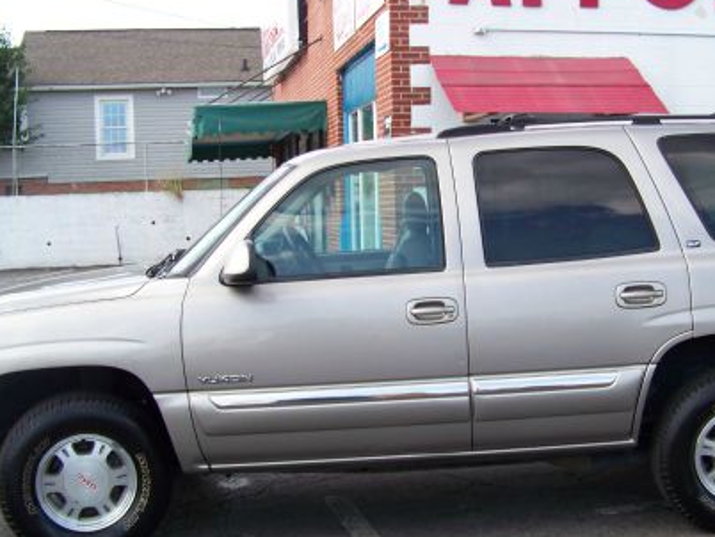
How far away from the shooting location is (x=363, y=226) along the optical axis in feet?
17.3

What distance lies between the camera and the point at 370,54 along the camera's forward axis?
14.0 metres

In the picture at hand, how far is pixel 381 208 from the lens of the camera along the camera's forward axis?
17.1 ft

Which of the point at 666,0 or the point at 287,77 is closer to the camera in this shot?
the point at 666,0

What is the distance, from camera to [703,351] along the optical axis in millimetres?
5113

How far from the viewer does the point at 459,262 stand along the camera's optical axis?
16.2 feet

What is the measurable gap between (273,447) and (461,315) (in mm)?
1036

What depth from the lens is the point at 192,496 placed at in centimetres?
624

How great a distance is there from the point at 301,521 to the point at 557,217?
2.05 m

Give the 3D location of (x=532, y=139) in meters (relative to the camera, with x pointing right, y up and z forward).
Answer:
(0.84, 0.62, 5.21)

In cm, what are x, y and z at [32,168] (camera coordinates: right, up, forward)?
(-904, 279, 3152)

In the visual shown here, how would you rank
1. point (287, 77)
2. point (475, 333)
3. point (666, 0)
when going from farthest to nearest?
1. point (287, 77)
2. point (666, 0)
3. point (475, 333)

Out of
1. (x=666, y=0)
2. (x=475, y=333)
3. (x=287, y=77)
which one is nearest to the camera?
(x=475, y=333)

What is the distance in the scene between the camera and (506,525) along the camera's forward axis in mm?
5421

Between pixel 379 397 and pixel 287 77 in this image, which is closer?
pixel 379 397

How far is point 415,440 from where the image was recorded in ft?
16.2

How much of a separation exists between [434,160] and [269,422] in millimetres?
1432

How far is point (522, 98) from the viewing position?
12.2 m

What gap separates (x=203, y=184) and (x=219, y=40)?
7.39 meters

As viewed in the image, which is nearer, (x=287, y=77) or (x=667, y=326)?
(x=667, y=326)

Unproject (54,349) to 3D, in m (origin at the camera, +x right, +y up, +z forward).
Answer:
(-1.32, -0.36, 4.89)

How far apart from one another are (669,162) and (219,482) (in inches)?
126

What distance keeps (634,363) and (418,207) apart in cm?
123
